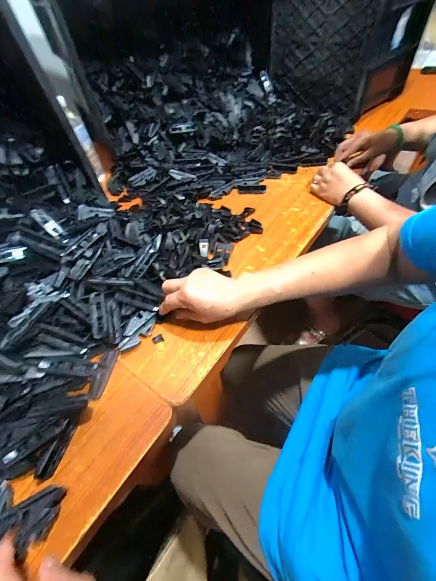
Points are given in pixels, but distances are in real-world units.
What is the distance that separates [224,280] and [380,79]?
1071mm

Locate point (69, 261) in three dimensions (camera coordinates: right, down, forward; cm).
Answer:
(-24.3, -4.7, 42.6)

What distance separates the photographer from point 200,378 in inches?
14.91

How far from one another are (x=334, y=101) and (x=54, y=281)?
100.0 centimetres

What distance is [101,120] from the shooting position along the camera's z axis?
723mm

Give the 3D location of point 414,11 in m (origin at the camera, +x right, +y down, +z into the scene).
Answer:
(0.590, -0.839, 0.785)

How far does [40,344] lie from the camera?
35.8 centimetres

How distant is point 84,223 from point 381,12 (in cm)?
103.2

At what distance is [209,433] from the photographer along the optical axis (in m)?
0.466

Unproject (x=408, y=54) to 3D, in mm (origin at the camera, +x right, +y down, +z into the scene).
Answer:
(670, -828, 919)

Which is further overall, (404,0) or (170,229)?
(404,0)

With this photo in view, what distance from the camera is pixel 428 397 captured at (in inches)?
8.30

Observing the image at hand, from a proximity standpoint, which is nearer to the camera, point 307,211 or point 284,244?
point 284,244

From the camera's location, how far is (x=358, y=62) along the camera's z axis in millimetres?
837

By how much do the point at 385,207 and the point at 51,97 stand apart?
0.629 meters

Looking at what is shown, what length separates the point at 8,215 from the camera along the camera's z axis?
44.9 centimetres

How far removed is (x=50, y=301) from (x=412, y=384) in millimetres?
444

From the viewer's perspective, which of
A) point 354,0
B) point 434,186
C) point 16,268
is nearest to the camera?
point 16,268

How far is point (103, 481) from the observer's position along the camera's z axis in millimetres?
315

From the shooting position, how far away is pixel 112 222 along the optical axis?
21.20 inches

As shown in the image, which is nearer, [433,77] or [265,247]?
[265,247]

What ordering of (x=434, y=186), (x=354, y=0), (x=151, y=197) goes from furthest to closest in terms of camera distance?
(x=354, y=0)
(x=151, y=197)
(x=434, y=186)

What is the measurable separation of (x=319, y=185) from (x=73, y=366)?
2.030ft
